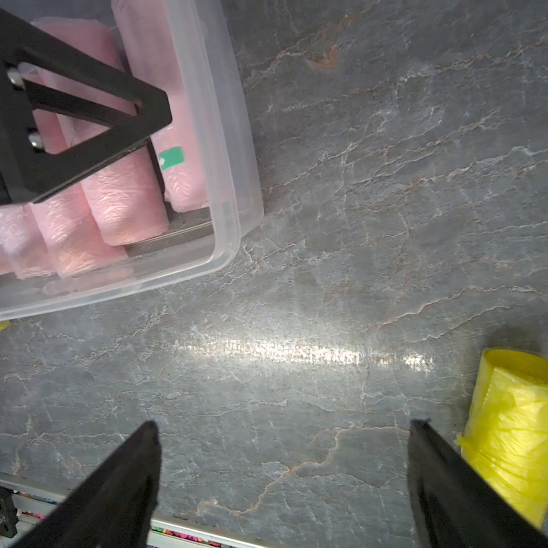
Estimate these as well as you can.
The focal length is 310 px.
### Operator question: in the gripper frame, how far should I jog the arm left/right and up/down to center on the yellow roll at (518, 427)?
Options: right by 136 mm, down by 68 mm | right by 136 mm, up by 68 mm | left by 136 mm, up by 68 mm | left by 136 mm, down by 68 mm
right by 136 mm, down by 68 mm

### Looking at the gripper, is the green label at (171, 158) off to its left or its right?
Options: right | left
left

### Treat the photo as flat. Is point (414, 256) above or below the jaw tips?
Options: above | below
above

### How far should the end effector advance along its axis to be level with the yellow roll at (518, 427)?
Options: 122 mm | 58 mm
58 mm

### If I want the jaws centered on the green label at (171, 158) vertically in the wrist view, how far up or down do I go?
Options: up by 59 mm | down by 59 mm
up by 59 mm

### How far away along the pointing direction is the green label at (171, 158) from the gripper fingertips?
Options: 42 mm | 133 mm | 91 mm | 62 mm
133 mm

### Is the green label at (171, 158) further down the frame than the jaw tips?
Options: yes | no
no

